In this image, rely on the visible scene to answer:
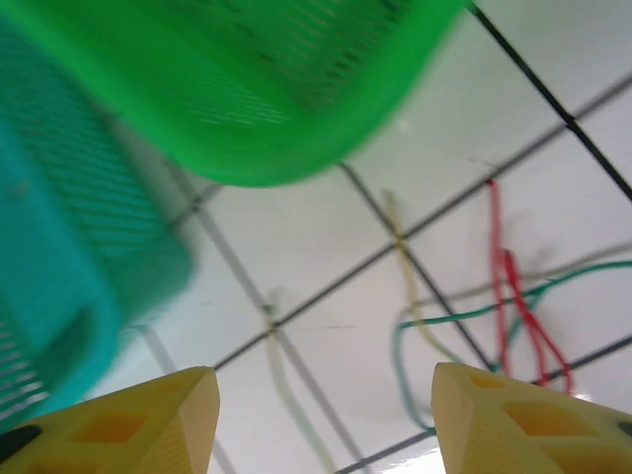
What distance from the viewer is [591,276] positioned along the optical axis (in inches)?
7.34

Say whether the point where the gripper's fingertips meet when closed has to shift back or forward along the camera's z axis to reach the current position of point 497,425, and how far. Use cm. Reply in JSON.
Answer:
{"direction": "back", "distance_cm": 3.0}

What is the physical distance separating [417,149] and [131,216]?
17.3 centimetres

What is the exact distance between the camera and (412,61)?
0.382ft

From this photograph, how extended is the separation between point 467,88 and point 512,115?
1.02 inches

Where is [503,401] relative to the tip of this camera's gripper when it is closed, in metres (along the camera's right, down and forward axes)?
(0.032, -0.005, -0.022)

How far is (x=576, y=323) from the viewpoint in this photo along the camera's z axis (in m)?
0.19

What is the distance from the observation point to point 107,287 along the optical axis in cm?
16.4

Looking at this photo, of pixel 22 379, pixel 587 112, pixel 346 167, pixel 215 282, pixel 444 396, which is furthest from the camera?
pixel 22 379

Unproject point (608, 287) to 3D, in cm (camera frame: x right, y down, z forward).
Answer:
(14.0, 2.2, 18.4)

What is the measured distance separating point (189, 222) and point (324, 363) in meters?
0.13

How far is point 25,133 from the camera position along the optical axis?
0.19m

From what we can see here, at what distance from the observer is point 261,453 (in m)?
0.27

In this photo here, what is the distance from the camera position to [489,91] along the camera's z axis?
0.640 ft

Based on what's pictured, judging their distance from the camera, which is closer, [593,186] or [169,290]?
[593,186]

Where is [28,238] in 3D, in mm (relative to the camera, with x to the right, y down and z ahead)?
(-250, -2, 336)

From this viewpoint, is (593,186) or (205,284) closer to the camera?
(593,186)

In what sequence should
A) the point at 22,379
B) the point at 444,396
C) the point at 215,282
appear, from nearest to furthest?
the point at 444,396 → the point at 215,282 → the point at 22,379

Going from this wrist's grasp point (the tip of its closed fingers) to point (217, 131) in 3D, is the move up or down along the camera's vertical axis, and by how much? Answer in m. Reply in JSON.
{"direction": "up", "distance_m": 0.077}

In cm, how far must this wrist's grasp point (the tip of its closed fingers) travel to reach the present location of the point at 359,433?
17.1

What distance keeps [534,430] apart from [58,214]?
18.7 cm

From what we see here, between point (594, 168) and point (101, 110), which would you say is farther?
point (101, 110)

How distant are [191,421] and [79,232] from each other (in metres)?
0.13

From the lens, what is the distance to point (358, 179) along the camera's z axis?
225 mm

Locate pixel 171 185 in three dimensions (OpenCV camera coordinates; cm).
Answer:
(-10.2, -4.0, 27.6)

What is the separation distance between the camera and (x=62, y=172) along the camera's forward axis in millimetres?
198
